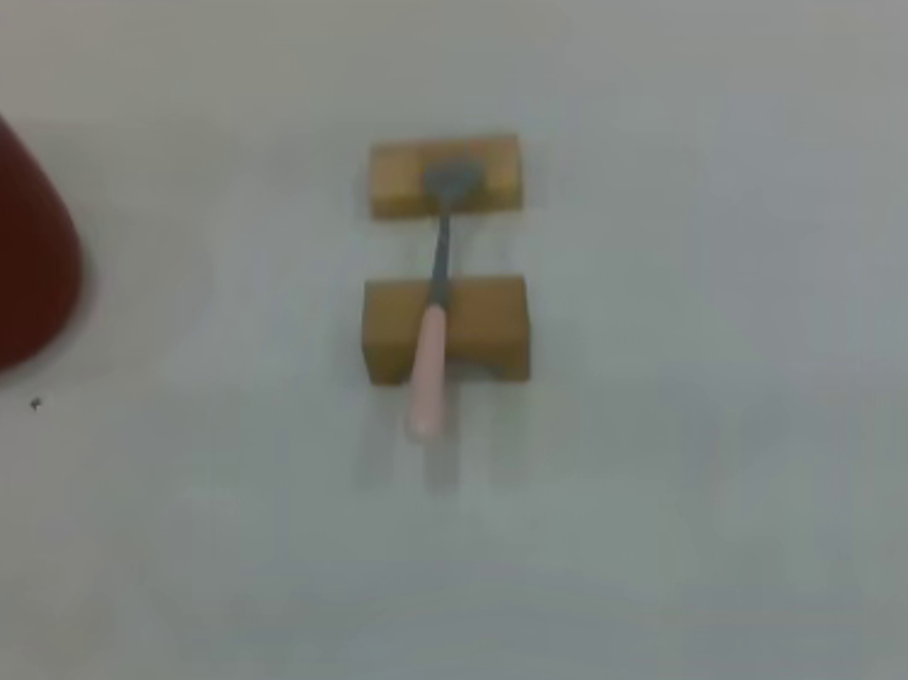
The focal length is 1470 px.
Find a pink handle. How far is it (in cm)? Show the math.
Pixel: (423, 421)
Edges: (424, 440), (429, 307)
Size in the image = √((429 - 424)² + (440 - 307)²) = 133 px
Physical size ≈ 5.0 cm
Depth = focal length · physical size / size in the image = 1470 · 5.0 / 133 = 55.3 cm
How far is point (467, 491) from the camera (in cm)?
55.4
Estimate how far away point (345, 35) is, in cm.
67.2
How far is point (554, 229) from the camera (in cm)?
61.0
